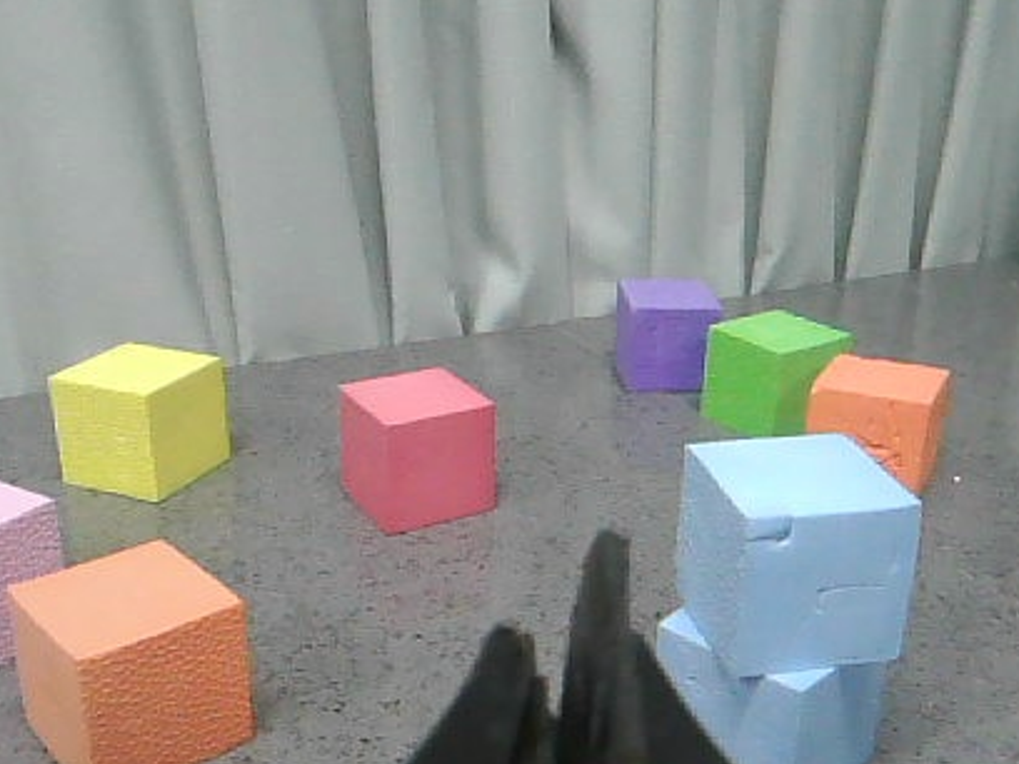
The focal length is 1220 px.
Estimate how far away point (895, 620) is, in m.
0.413
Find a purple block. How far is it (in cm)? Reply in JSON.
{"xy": [668, 315], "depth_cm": 78.0}
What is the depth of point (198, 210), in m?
0.777
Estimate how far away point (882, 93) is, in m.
1.004
